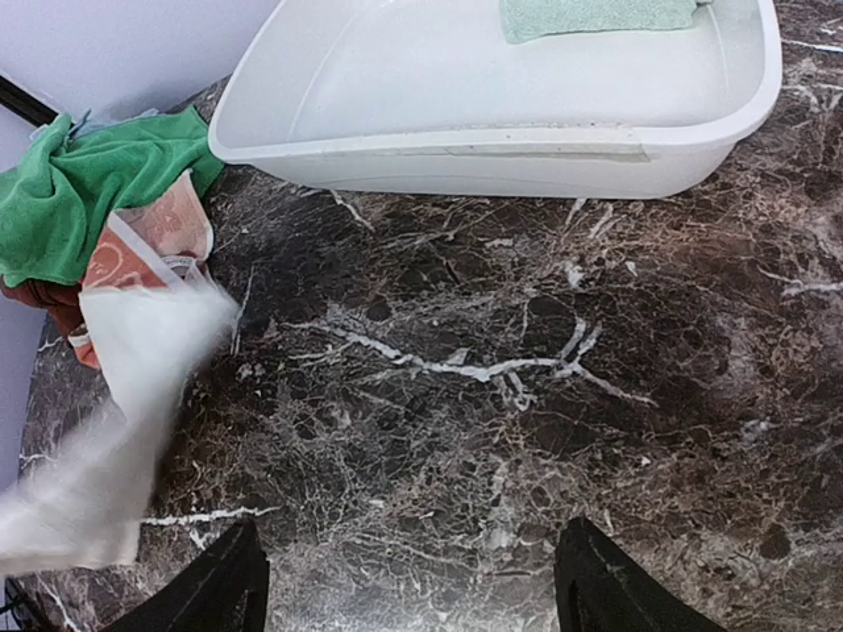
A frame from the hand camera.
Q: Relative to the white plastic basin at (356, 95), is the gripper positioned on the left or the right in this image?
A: Right
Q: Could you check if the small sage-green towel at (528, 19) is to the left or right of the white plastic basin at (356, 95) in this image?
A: Right
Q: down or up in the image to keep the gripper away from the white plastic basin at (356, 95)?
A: Down
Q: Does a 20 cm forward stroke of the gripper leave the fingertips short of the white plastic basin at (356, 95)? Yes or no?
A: Yes
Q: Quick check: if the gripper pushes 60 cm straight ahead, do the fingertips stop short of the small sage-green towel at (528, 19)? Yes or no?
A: No
